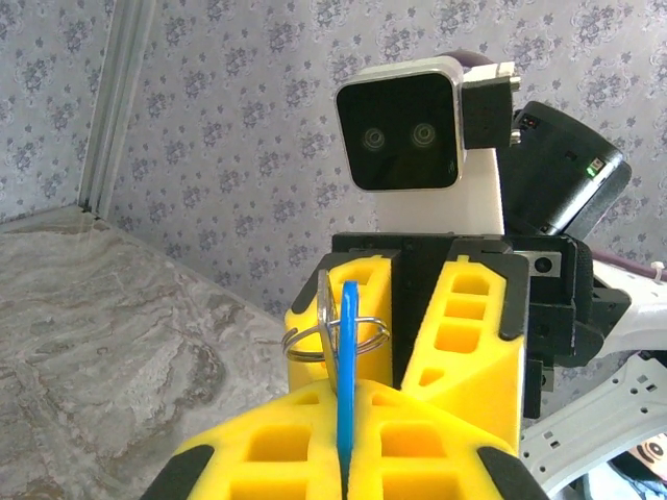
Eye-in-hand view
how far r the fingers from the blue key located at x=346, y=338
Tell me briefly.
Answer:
roughly 3.4 cm
